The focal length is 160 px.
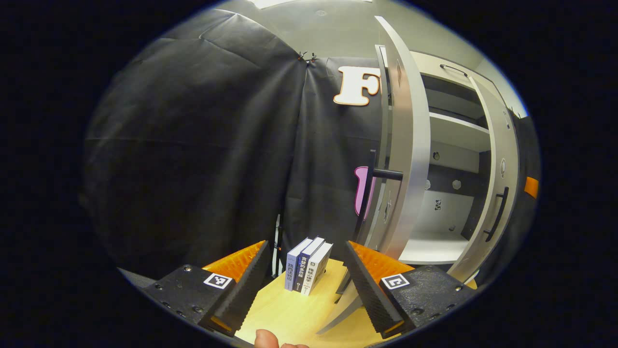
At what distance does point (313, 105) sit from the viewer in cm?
73.6

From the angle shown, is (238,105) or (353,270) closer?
(353,270)

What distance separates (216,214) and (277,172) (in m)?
0.335

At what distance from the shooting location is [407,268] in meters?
0.074

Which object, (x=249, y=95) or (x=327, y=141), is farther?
(x=327, y=141)

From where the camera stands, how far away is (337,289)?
0.470 m

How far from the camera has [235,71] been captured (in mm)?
358

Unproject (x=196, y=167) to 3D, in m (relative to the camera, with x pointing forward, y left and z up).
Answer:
(0.343, 0.307, 0.026)

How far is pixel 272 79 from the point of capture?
1.736 feet

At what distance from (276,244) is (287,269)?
35.2 centimetres

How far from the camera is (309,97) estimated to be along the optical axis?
0.740m

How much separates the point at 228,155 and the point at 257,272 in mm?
427

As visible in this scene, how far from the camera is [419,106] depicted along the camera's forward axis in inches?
3.50

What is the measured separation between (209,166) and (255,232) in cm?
37.5

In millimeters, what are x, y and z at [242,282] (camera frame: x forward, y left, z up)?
(65, 40, -73)

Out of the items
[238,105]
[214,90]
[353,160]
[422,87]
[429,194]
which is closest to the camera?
[422,87]

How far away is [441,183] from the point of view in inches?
18.04
